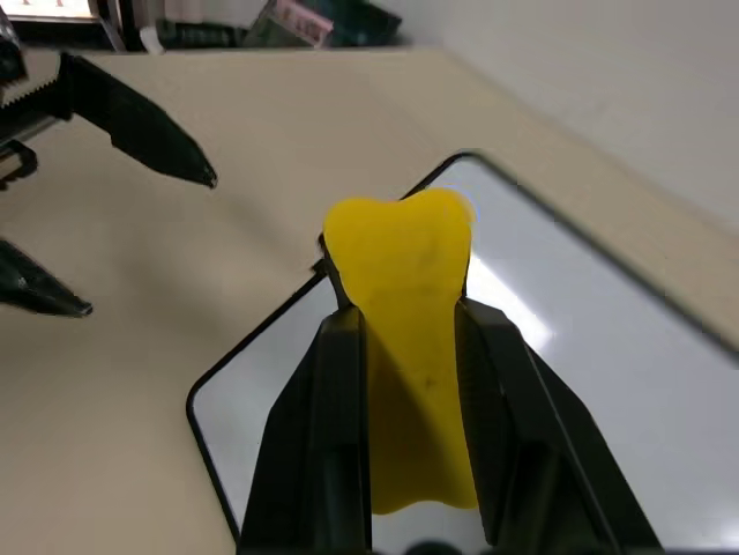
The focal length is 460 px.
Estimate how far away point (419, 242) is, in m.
0.10
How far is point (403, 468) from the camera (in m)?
0.10
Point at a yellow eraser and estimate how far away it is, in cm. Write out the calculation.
Location: (402, 272)
Opposite edges: (396, 201), (415, 501)
Span in pixels = √((415 − 396)² + (501 − 201)²) = 301 px
Actual span ≈ 6.6 cm
Depth = focal length × actual span / span in pixels = 460 × 6.6 / 301 = 10.1 cm
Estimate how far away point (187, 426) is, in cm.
24.0
